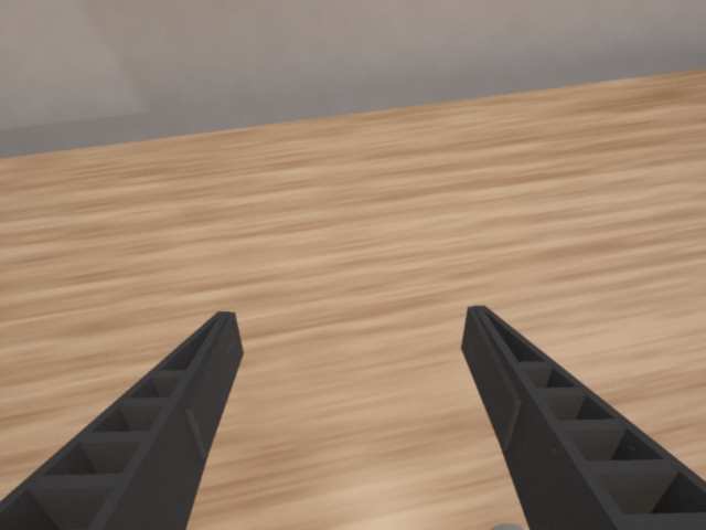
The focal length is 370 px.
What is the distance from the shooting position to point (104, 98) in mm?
148

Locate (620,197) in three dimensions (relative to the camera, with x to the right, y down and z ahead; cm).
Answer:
(10.6, -2.7, 14.5)

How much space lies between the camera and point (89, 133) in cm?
16.4

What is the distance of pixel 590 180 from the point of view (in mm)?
147

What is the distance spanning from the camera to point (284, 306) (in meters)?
0.126

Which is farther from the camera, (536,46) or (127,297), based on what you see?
(536,46)

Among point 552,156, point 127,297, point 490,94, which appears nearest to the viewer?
point 127,297

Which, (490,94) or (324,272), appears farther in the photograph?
(490,94)

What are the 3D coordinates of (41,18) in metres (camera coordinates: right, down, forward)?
(-0.098, -0.078, 0.115)

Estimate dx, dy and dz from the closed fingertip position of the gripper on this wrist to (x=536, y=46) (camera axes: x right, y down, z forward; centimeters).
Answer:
(8.3, -11.8, 5.5)

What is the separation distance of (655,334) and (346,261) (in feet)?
0.368

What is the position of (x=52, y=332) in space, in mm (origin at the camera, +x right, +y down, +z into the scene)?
(-99, 22, 121)

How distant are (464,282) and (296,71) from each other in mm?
110

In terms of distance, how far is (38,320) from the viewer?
12.2cm

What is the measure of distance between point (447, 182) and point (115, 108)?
0.464ft

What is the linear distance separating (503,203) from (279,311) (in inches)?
3.70

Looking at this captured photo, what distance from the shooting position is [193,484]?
8.0cm

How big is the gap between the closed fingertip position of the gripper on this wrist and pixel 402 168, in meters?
0.070

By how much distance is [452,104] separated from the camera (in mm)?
155

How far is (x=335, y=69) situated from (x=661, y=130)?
0.140 meters

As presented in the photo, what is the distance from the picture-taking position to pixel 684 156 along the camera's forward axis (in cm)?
15.2

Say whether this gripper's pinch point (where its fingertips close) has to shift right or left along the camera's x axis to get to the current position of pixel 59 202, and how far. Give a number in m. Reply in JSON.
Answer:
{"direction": "left", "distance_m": 0.107}

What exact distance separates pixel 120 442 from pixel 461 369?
0.097 metres

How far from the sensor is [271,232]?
0.134m

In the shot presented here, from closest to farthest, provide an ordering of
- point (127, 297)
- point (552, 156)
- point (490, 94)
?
point (127, 297), point (552, 156), point (490, 94)

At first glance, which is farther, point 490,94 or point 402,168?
point 490,94
